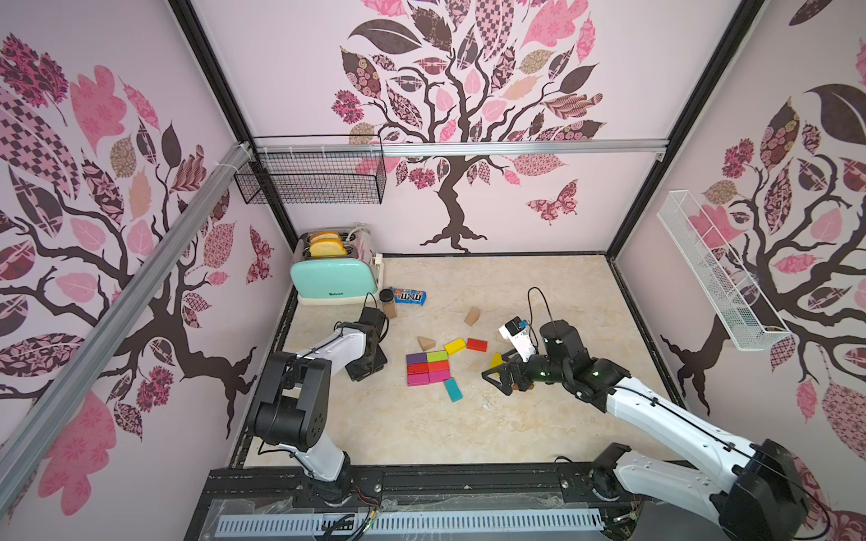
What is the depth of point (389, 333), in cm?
102.6
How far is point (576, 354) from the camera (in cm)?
61.2
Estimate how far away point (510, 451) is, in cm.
80.3
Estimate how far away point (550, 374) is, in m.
0.659
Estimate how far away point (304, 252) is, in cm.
99.3
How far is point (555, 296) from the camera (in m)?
1.115
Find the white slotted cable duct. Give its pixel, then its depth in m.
(588, 517), 0.717 m
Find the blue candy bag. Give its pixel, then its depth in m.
(404, 295), 1.100 m
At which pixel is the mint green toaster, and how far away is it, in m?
(333, 264), 0.970 m
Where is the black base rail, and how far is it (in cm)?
(601, 487), 66.9 cm
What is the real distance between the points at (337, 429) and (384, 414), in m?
0.123
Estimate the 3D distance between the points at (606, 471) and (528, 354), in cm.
27.0
